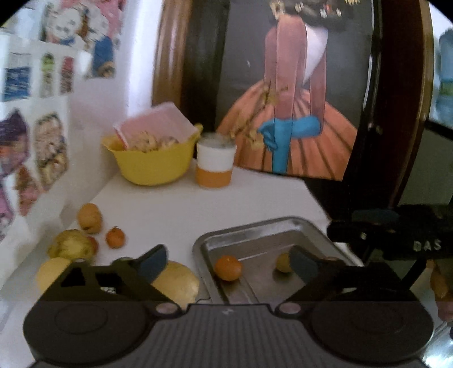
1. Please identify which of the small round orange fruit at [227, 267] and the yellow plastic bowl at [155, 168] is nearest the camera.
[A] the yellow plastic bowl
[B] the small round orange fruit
B
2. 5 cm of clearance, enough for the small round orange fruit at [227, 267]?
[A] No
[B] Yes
B
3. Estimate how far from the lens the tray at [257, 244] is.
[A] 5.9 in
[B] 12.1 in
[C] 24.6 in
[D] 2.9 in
B
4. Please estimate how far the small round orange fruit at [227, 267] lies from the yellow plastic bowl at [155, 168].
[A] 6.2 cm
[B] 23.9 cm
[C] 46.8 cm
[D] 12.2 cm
B
